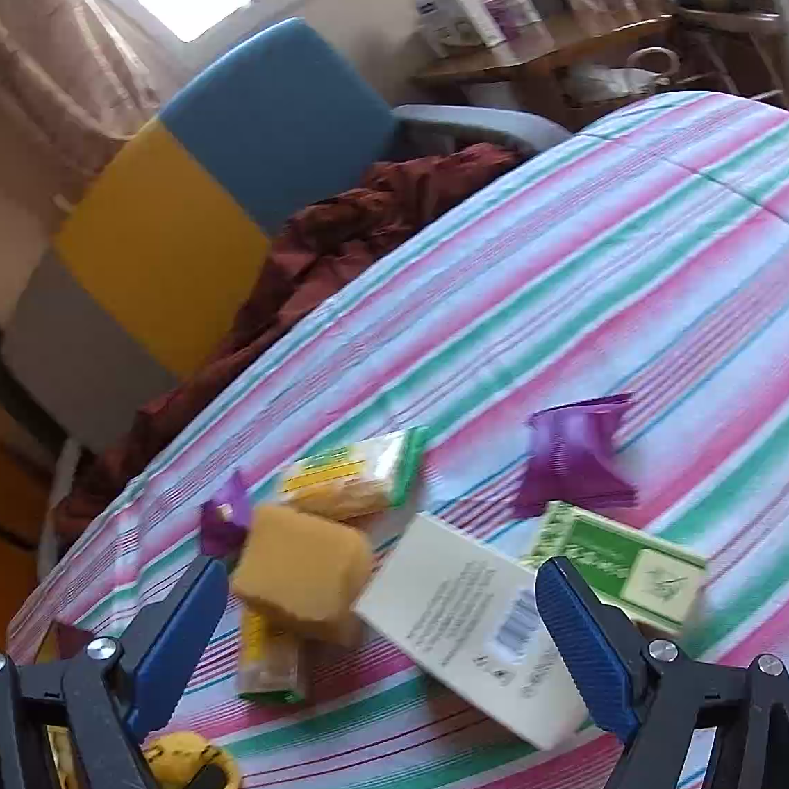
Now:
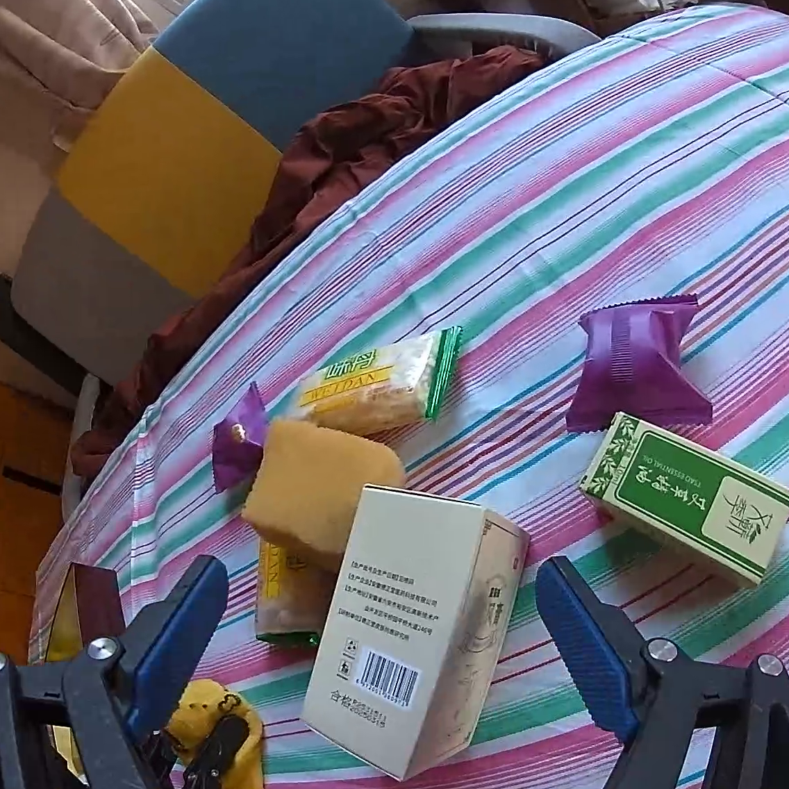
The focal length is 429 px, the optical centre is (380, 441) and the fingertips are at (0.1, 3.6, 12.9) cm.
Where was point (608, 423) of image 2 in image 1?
[544, 510]
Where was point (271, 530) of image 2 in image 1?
[256, 600]
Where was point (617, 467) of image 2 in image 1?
[550, 546]
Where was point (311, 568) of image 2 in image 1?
[290, 635]
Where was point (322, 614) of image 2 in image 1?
[299, 676]
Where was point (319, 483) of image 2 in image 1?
[299, 561]
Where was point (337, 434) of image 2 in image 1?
[315, 519]
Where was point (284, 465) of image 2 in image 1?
[268, 544]
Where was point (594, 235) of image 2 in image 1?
[546, 340]
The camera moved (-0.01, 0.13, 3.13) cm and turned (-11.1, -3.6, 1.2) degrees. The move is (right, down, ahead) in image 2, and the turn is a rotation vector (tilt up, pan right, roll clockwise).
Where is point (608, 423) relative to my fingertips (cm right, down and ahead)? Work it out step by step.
In image 1: (544, 510)
Lens distortion: too large to triangulate
Depth ≈ 14.2 cm
Right of the camera ≈ 8.4 cm
Down from the camera ≈ -0.7 cm
From the fingertips = (right, down, depth) - fingertips = (8.4, -0.7, 14.2) - (0.1, 3.6, 12.9) = (8.3, -4.3, 1.3) cm
If I closed now, would that point be between the fingertips? no
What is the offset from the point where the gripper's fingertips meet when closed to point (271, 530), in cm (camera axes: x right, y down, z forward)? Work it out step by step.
In image 1: (256, 600)
Lens distortion: too large to triangulate
Depth ≈ 18.3 cm
Right of the camera ≈ -4.8 cm
Down from the camera ≈ 4.0 cm
From the fingertips = (right, down, depth) - fingertips = (-4.8, 4.0, 18.3) - (0.1, 3.6, 12.9) = (-4.9, 0.4, 5.4) cm
If I closed now, would that point be between the fingertips? no
